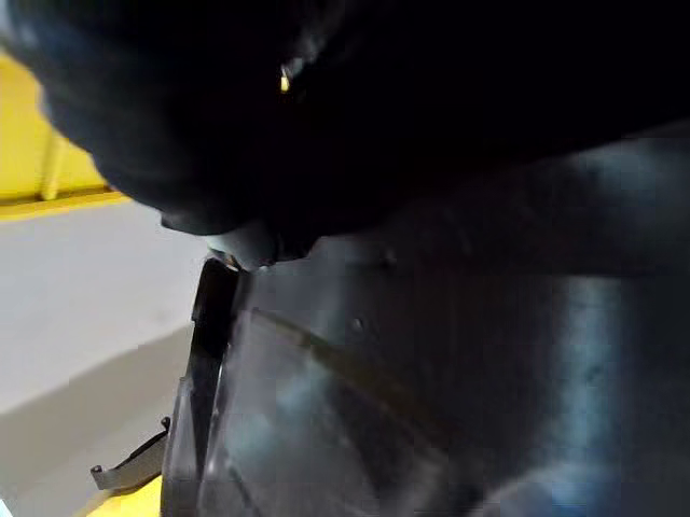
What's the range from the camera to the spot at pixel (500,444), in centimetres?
8.1 centimetres
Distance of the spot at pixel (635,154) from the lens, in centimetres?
6.2 centimetres
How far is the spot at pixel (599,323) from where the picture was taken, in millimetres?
64 millimetres
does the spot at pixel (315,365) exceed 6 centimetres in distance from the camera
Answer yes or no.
yes
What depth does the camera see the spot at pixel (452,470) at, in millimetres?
93 millimetres
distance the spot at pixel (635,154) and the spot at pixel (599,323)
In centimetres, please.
3.2 centimetres
